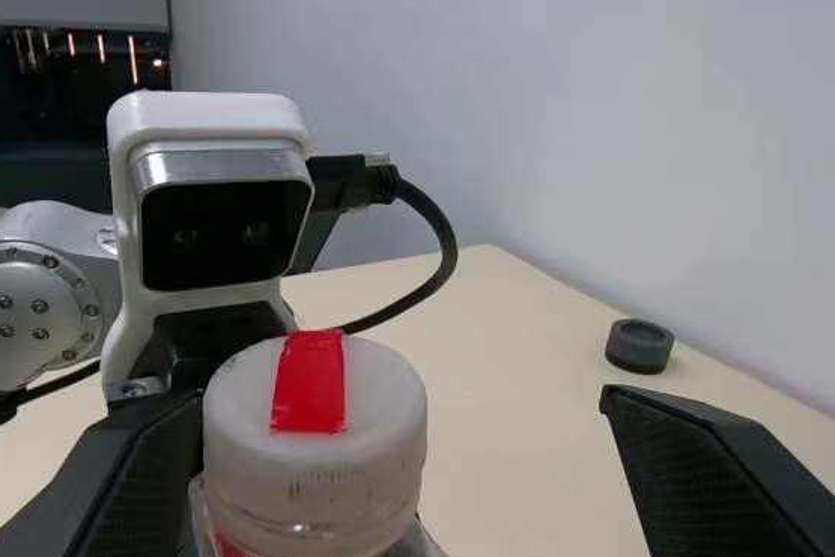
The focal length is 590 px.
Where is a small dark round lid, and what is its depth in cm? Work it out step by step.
Position in the image: (640, 343)
Edges: (608, 337), (670, 355)
Apparent span = √((670 - 608)² + (355 - 337)²) = 65 px
True span ≈ 6.2 cm
Distance from the camera = focal length · true span / apparent span = 590 · 6.2 / 65 = 56.3 cm
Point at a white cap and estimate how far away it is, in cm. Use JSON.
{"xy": [309, 500], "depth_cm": 9.5}
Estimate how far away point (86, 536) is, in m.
0.061
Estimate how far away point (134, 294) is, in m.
0.153
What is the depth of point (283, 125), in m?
0.140
